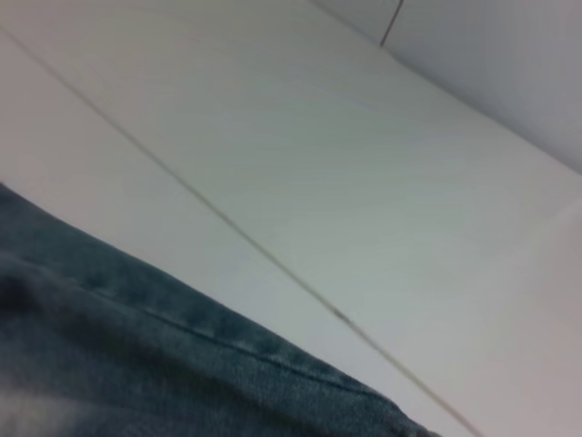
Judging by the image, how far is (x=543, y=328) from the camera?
0.459m

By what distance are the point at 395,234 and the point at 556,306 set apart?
0.514 ft

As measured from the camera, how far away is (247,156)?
50.2cm

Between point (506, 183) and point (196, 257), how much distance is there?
44.3 centimetres

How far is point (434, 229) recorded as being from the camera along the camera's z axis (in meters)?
0.521

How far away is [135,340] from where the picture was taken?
1.024 ft

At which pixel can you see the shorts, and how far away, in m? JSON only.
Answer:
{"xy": [136, 364], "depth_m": 0.307}

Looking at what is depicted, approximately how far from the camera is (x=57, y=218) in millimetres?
352

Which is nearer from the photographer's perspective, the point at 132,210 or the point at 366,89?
the point at 132,210

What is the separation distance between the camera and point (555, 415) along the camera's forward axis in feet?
1.248

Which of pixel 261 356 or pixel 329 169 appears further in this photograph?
pixel 329 169

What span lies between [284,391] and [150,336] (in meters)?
0.083

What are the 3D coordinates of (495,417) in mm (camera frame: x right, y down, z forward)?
(127, 127, 357)

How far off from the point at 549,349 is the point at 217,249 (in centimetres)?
27.3

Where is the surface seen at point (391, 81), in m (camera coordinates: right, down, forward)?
(0.140, -0.205, 0.818)

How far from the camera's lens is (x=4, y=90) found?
1.442ft

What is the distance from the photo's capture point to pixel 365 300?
1.313 ft

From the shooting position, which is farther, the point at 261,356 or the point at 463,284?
the point at 463,284
